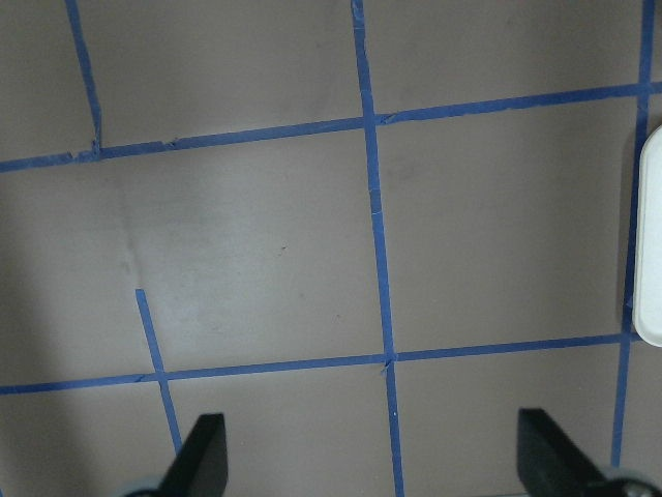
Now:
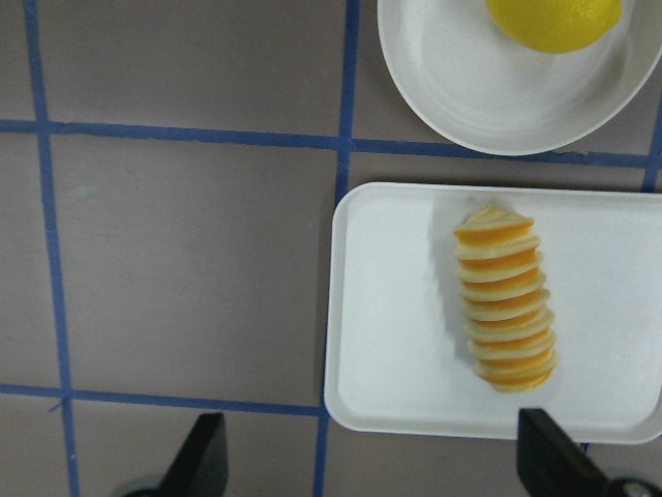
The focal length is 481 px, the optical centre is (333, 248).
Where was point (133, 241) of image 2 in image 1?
[451, 209]
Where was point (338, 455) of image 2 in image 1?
[639, 375]
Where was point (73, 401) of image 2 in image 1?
[396, 363]
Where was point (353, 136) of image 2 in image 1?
[651, 80]
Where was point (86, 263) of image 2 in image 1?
[408, 236]
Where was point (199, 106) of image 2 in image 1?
[511, 77]
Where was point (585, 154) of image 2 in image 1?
out of view
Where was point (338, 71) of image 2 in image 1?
[637, 24]
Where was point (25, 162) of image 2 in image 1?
[354, 155]
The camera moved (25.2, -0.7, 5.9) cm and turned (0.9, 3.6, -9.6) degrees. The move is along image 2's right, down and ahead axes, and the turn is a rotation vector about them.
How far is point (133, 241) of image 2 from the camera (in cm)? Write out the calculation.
Match in image 1: (451, 209)
Lens distortion: small
Corrected for the turn = (451, 209) rotated by (-0.9, -3.6, 9.6) degrees = (424, 234)
Parallax in x = 424 − 133 = 291 px
Pixels from centre = 424 − 333 = 91 px
Depth = (focal length × move right − pixels from centre × move ahead) / parallax = (481 × 25.2 − 91 × 5.9) / 291 = (12121.2 − 536.9) / 291 = 11584.3 / 291 = 39.8 cm
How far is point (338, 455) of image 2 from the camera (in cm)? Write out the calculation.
Match in image 1: (639, 375)
Lens distortion: small
Corrected for the turn = (639, 375) rotated by (-0.9, -3.6, 9.6) degrees = (575, 424)
Parallax in x = 575 − 338 = 237 px
Pixels from centre = 575 − 333 = 242 px
Depth = (focal length × move right − pixels from centre × move ahead) / parallax = (481 × 25.2 − 242 × 5.9) / 237 = (12121.2 − 1427.8) / 237 = 10693.4 / 237 = 45.1 cm
